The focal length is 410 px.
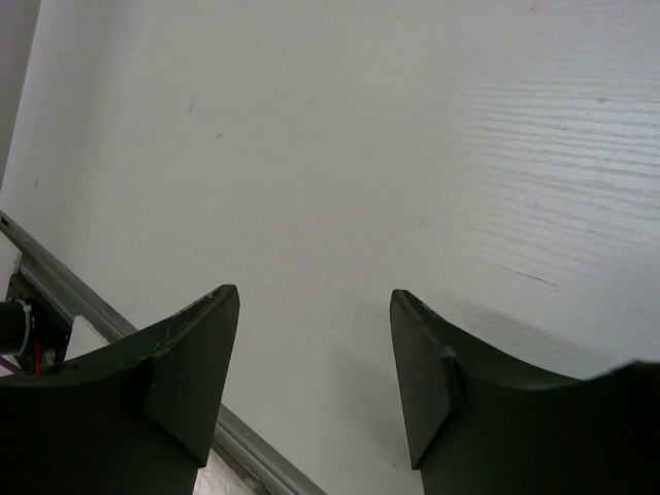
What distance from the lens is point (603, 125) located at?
6.66 inches

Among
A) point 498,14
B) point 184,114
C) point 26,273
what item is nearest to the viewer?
point 498,14

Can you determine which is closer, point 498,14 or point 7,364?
point 498,14

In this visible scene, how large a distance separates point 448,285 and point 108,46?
0.476m

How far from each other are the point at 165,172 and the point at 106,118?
0.493ft

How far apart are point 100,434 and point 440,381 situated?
6.5cm

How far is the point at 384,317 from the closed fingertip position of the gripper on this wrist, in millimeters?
83

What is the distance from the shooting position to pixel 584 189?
17.1 centimetres

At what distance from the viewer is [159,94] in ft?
1.252

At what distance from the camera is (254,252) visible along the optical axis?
28.7cm

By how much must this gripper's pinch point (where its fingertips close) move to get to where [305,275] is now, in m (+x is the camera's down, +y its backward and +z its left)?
(-0.003, -0.108, 0.009)

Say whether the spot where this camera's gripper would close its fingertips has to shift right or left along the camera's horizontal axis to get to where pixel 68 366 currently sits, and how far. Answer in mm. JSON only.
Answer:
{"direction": "left", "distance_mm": 46}

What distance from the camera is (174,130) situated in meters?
0.361

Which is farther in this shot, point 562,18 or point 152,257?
point 152,257

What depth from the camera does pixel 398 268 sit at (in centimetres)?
22.0

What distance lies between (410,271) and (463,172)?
0.057m

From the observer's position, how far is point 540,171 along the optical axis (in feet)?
0.598

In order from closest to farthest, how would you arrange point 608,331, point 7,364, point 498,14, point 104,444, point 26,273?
point 104,444 < point 608,331 < point 498,14 < point 7,364 < point 26,273

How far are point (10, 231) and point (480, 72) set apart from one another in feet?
2.332

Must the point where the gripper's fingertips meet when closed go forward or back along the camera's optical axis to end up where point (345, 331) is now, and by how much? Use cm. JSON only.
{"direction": "forward", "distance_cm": 8.7}

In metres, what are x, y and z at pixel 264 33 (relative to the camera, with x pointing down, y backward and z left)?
(-0.165, -0.300, 0.049)

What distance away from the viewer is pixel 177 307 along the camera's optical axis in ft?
1.096

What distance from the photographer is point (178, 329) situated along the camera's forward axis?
103 millimetres

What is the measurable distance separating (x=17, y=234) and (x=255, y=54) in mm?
524

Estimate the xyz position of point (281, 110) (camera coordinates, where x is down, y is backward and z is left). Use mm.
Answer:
(-100, -283, 35)

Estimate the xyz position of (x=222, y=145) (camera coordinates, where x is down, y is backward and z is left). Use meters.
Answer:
(-0.085, -0.318, 0.085)
